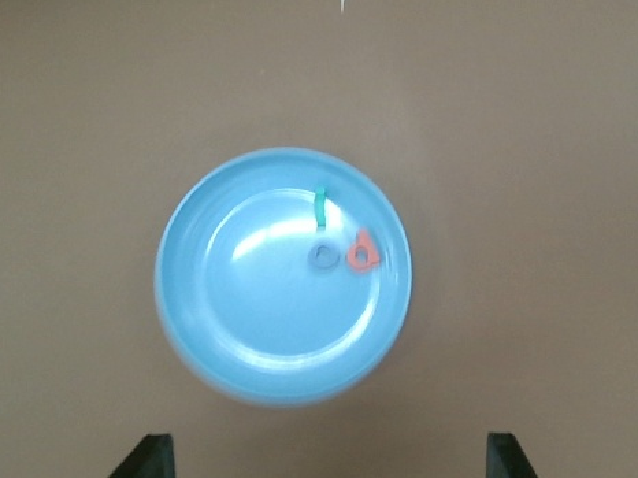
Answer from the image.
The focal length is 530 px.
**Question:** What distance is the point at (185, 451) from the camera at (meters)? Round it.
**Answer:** 0.44 m

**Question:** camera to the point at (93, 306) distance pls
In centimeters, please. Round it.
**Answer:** 45 cm

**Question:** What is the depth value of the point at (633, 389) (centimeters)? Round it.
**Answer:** 44 cm

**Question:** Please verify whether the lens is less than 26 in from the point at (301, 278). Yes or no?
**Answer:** yes

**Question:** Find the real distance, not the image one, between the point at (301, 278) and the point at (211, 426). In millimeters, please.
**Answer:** 141 mm

